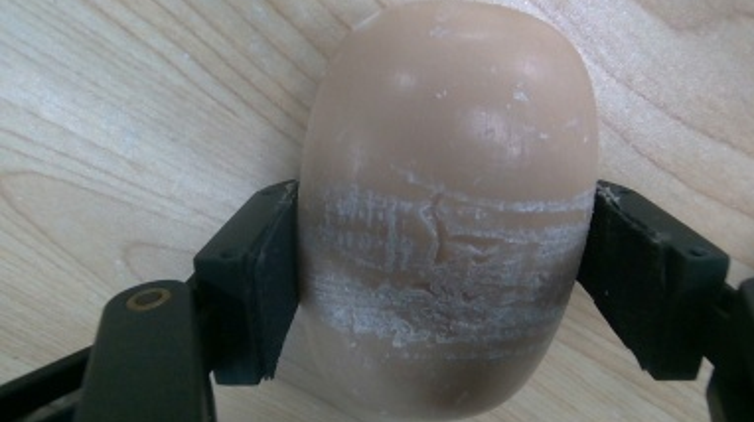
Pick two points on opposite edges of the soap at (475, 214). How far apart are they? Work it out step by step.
Real size ≈ 5.1 cm
Opposite edges: (300, 195), (586, 227)
Size in pixels = √((586 - 300)² + (227 - 195)²) = 288 px
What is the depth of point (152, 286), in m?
0.065
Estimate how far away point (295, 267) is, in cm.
8.1
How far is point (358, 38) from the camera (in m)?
0.074
